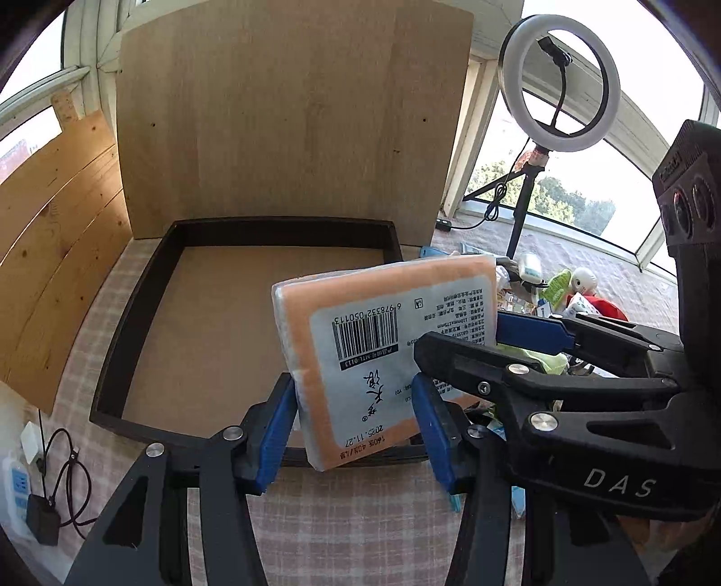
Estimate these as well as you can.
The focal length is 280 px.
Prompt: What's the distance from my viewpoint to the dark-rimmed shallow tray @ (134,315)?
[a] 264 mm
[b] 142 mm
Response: [a]

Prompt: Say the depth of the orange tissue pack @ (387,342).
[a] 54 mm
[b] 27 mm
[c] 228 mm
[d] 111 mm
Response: [d]

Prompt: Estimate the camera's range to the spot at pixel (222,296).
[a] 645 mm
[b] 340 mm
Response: [b]

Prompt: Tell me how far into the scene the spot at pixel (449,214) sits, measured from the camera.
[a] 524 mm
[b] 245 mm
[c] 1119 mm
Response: [a]

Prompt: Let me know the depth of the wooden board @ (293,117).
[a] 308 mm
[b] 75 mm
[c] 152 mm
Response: [a]

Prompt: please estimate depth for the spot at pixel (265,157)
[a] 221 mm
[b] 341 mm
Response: [b]

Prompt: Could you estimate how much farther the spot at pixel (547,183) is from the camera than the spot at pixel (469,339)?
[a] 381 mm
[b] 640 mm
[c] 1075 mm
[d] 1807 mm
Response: [a]

